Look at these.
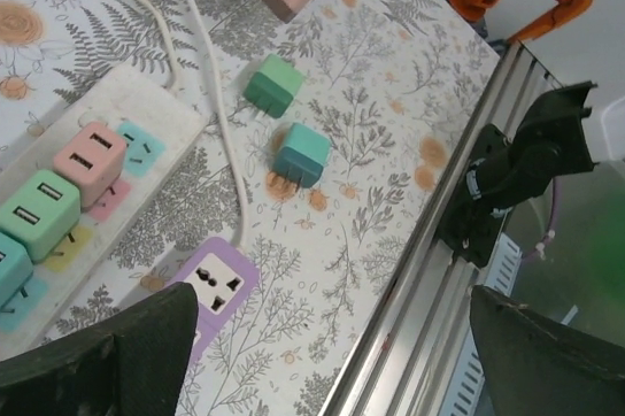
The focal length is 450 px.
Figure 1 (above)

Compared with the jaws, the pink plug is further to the left in the image.
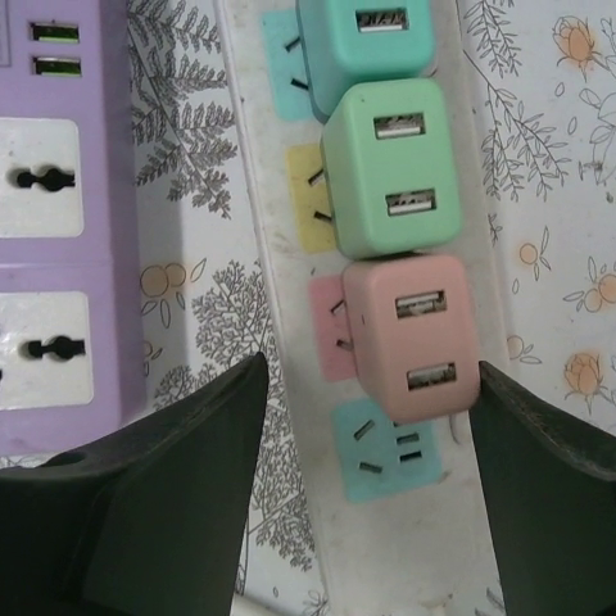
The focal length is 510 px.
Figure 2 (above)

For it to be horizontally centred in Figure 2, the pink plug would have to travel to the left.
